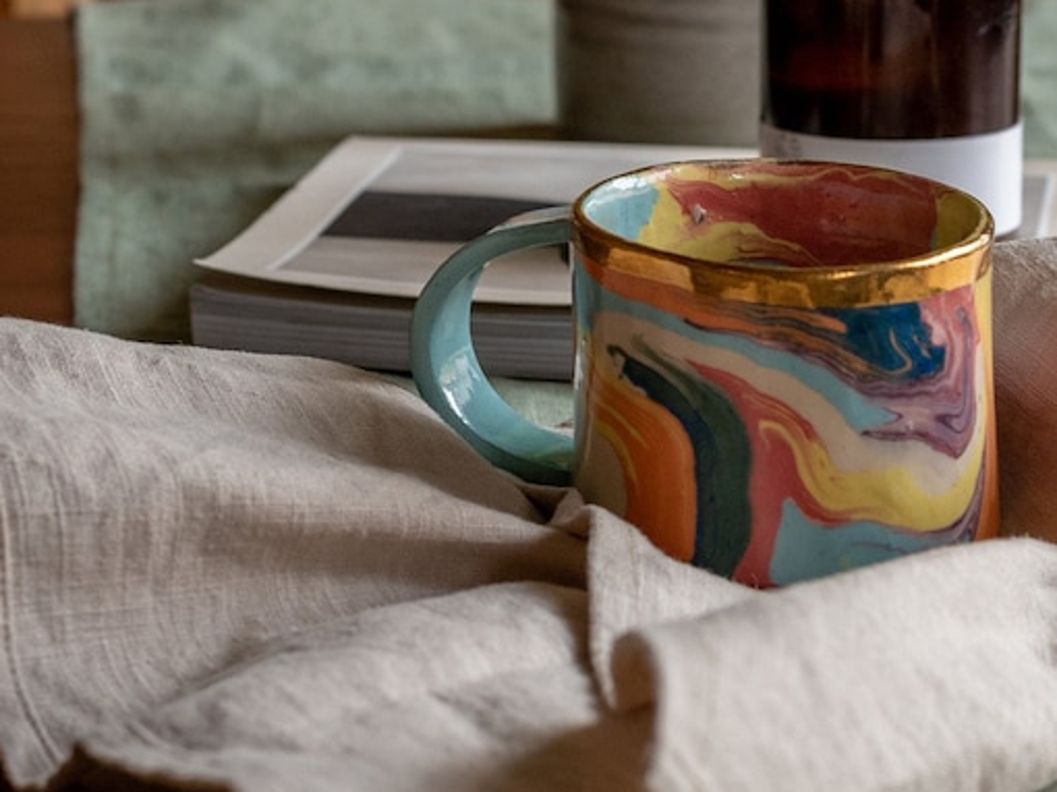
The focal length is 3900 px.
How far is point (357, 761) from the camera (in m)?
0.742
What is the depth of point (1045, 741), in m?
0.772
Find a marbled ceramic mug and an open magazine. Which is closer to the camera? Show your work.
Marbled ceramic mug: pixel (755, 361), depth ~ 82.2 cm
Open magazine: pixel (525, 305), depth ~ 103.0 cm
Compare the depths: 82.2 < 103.0
Answer: marbled ceramic mug
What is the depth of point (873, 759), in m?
0.748
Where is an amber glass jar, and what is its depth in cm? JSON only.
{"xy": [898, 44], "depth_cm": 107.0}
